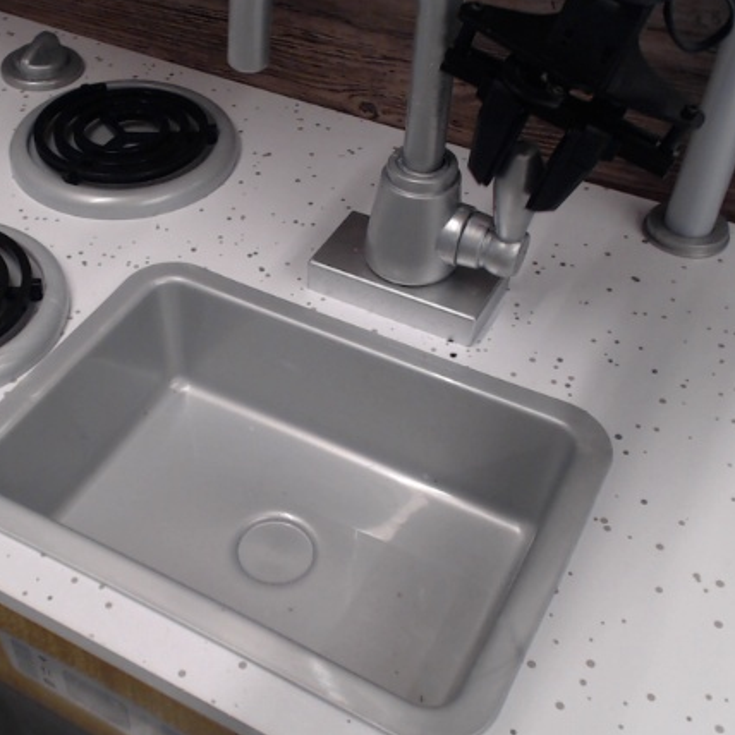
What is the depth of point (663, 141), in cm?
41.0
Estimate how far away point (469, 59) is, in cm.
42.6
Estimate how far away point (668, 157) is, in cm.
41.1
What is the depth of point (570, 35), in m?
0.390
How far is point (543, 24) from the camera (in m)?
0.418
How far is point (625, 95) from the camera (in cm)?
40.0
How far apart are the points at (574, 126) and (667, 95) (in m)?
0.036
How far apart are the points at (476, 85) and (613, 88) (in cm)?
5.6
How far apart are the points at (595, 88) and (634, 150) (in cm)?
3.3
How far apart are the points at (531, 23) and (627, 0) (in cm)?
5.8
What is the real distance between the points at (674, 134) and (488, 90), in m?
0.075
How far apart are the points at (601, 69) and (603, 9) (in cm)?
2.4
